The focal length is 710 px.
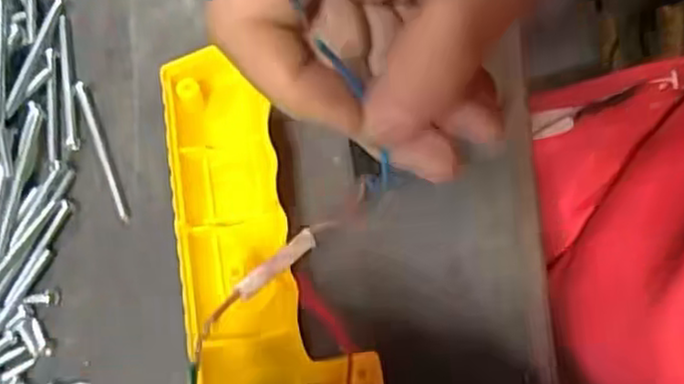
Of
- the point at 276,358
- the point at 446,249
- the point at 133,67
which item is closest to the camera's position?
the point at 276,358

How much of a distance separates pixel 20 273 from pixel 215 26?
128 millimetres

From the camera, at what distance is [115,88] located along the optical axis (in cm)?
28.2

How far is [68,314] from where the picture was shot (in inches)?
9.75

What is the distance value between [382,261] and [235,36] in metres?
0.102

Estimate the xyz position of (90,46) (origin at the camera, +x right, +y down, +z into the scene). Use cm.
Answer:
(-9.8, -5.6, 28.7)

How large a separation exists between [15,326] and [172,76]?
10.1 centimetres

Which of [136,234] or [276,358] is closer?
[276,358]

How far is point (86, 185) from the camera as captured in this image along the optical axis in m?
0.266

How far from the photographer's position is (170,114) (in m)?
0.248

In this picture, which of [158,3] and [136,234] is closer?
[136,234]

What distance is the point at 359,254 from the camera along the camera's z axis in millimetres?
247

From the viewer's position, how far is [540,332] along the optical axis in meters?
0.235

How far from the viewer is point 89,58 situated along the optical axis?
28.5 cm

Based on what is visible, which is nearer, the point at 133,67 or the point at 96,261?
the point at 96,261

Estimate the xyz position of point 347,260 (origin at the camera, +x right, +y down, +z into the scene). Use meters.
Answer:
(0.002, 0.024, 0.247)

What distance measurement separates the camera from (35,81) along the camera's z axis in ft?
0.901

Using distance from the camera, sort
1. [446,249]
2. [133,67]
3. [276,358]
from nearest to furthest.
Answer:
[276,358]
[446,249]
[133,67]

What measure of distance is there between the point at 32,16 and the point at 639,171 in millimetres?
309

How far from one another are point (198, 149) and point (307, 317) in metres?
0.069

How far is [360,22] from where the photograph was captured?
201 mm

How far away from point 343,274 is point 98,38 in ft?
0.449

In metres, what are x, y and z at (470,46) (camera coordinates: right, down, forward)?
(0.032, -0.036, 0.181)
